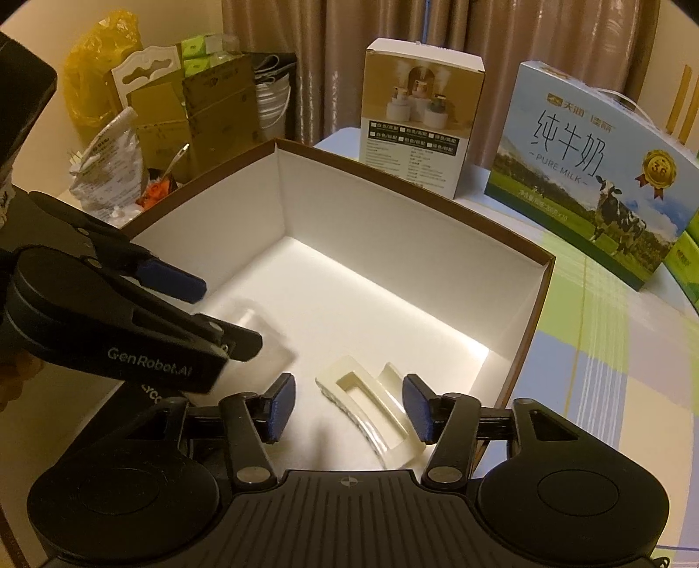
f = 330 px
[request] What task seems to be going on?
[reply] Handling items in an open box
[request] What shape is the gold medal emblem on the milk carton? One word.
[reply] Round
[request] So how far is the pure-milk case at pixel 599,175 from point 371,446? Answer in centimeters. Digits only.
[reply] 38.4
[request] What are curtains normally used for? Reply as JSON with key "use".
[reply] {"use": "covering a window"}
